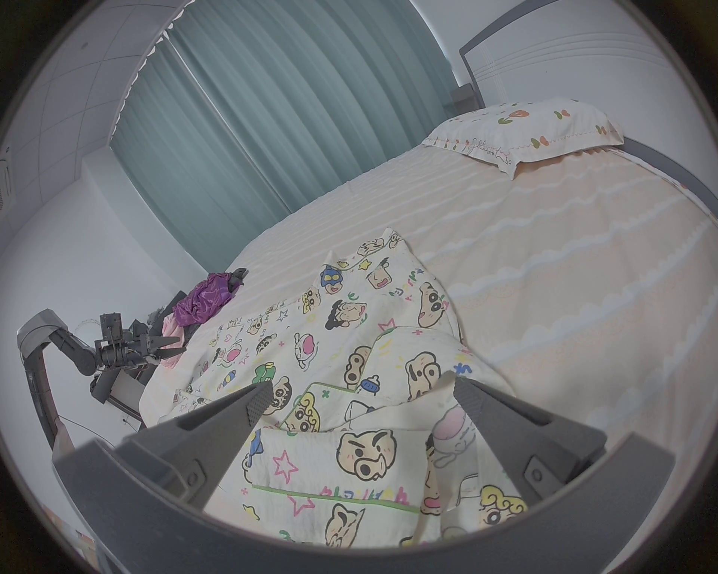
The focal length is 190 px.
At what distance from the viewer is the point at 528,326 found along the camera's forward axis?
126mm

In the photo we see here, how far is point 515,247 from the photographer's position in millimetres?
181

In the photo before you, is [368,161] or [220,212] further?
[220,212]

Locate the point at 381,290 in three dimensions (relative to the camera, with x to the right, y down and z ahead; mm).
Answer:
(27, 4, 235)

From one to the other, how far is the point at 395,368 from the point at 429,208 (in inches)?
11.93

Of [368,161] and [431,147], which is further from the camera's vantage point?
[368,161]

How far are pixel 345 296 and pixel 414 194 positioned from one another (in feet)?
1.05

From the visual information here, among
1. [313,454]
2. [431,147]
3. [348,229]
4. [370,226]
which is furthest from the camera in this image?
[431,147]

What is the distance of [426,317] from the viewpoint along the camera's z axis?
18.0 cm

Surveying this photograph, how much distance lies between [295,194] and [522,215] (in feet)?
5.39

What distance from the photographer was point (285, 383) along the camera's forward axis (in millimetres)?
215

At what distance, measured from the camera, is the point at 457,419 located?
0.372ft

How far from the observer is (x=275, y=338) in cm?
28.9

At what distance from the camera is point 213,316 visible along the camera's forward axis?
24.29 inches

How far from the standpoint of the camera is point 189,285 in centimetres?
200.8

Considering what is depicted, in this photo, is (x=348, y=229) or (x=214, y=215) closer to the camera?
(x=348, y=229)

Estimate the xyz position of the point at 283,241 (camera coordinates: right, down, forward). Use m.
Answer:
(-0.324, -0.194, 0.785)

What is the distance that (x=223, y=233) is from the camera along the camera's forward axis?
1.78 metres

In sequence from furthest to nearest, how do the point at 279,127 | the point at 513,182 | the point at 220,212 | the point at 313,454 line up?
the point at 220,212 > the point at 279,127 > the point at 513,182 > the point at 313,454

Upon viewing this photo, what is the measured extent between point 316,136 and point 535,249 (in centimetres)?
155.2

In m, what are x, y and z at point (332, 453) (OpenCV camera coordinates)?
(-0.020, 0.124, 0.116)

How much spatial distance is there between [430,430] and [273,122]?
179.8 cm

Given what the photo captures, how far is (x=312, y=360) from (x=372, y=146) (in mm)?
1488
